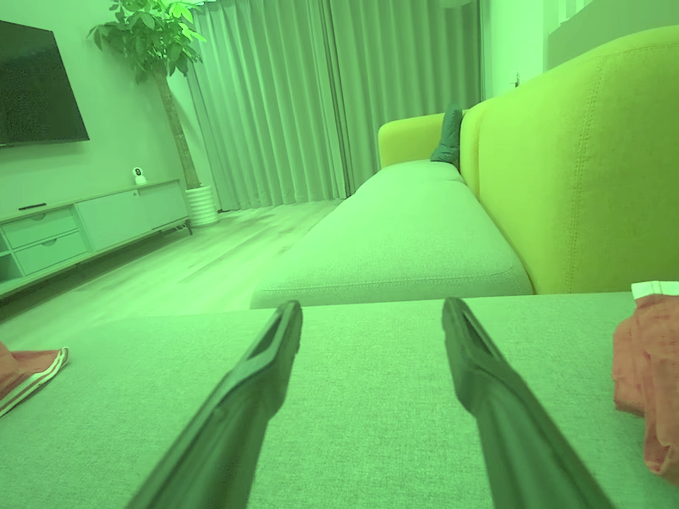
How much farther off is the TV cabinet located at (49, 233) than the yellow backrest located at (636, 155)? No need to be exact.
6 ft
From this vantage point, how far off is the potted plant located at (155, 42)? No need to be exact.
10 ft
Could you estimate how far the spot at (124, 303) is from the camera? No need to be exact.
6 ft
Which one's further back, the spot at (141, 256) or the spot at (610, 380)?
The spot at (141, 256)
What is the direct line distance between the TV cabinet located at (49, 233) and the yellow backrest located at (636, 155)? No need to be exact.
9 ft
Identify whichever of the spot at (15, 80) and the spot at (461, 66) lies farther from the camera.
The spot at (461, 66)
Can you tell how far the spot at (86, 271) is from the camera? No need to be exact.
9 ft
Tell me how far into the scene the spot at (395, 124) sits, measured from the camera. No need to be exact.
9 ft
